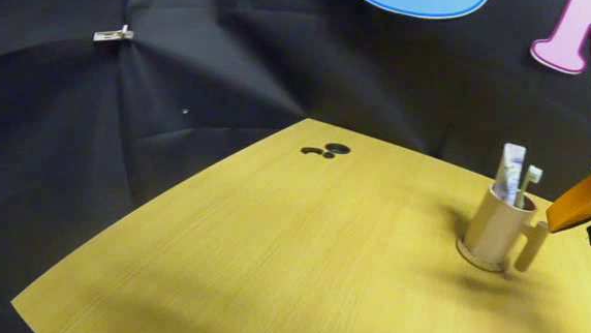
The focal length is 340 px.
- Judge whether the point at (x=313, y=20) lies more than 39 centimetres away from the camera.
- Yes.
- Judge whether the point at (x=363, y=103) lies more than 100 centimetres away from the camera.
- No.
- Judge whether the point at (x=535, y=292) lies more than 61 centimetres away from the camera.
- No.
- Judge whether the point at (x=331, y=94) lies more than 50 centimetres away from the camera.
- Yes.
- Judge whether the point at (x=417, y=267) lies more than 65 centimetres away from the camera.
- No.
